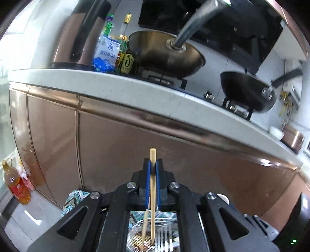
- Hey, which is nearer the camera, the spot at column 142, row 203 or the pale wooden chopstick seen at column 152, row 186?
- I'd say the spot at column 142, row 203.
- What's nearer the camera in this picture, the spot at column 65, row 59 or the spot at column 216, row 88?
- The spot at column 65, row 59 is the nearer one.
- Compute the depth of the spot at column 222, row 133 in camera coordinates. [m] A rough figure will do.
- That's 0.20 m.
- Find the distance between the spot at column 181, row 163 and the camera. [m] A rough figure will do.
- I'd say 0.24 m.
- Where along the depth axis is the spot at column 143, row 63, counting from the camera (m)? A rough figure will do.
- That's 0.40 m.
